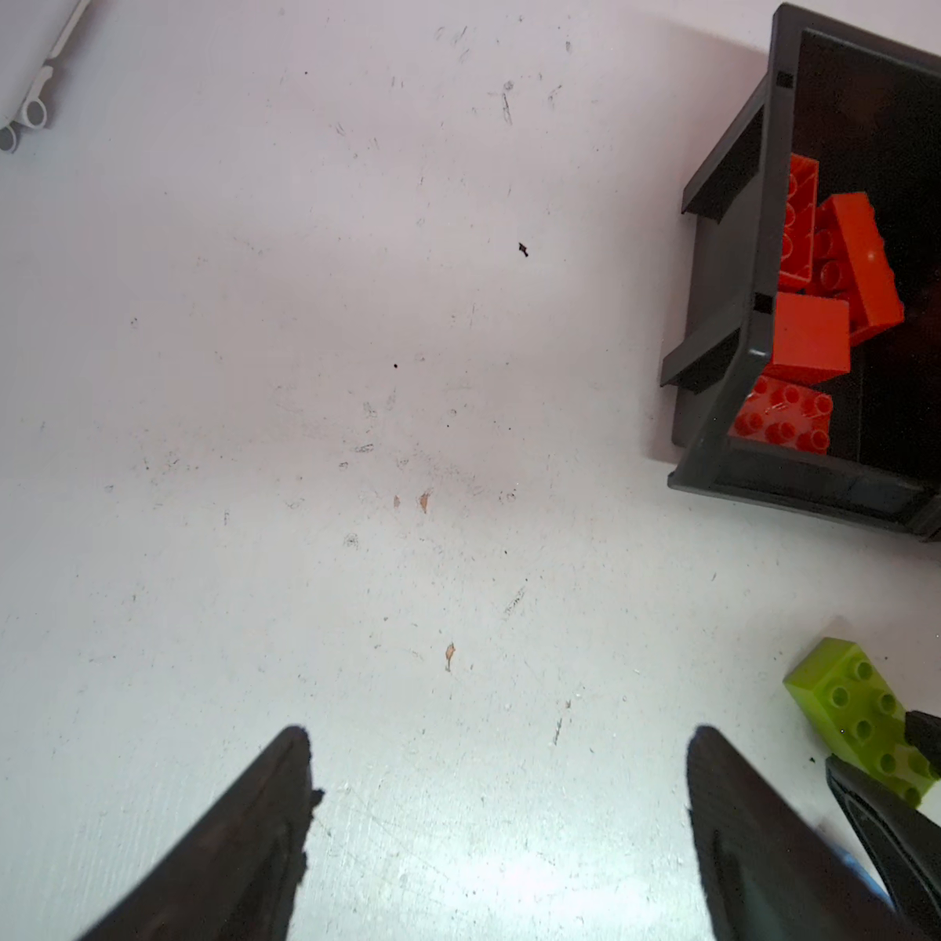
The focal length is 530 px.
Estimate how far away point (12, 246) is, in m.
0.23
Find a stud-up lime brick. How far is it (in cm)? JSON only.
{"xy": [847, 700], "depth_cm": 22.9}
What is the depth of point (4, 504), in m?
0.22
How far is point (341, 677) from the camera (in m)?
0.22
